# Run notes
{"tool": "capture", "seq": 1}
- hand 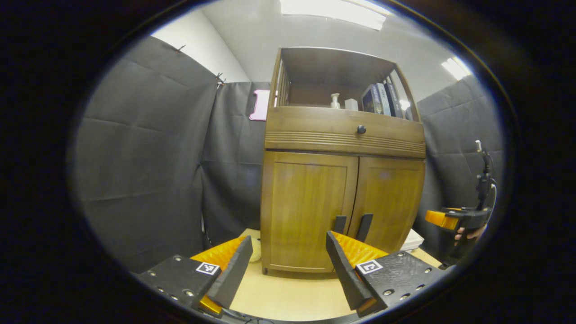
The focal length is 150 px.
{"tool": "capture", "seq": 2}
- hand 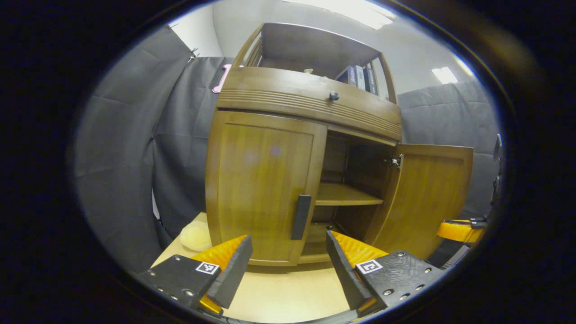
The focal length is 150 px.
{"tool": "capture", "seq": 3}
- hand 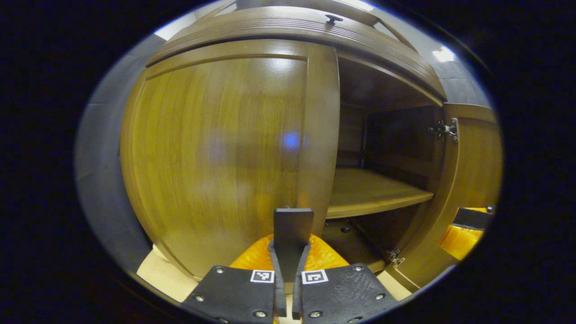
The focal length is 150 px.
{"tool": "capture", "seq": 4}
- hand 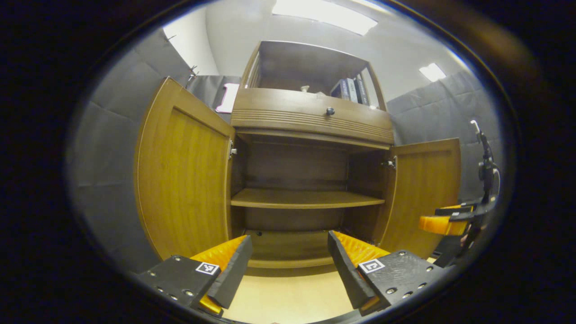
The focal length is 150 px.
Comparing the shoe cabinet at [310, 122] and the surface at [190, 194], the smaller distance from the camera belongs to the surface at [190, 194].
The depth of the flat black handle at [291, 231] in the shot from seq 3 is 10.4 centimeters.
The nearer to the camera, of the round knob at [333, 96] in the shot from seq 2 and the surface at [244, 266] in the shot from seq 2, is the surface at [244, 266] in the shot from seq 2.
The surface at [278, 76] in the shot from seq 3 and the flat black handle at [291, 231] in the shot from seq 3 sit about 15.7 centimeters from each other.
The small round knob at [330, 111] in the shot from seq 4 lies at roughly 41.8 centimeters from the camera.
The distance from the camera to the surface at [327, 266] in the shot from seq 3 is 6.7 centimeters.
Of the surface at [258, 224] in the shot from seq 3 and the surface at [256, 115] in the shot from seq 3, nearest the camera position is the surface at [256, 115] in the shot from seq 3.
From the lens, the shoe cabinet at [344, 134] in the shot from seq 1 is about 36.2 centimeters away.
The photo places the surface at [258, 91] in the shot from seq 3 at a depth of 11.5 centimeters.
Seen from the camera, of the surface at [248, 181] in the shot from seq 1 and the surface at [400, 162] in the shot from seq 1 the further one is the surface at [248, 181] in the shot from seq 1.
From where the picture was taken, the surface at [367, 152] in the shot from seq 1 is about 35.3 centimeters away.
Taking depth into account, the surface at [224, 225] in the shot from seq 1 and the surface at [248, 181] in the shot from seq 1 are 46.9 centimeters apart.
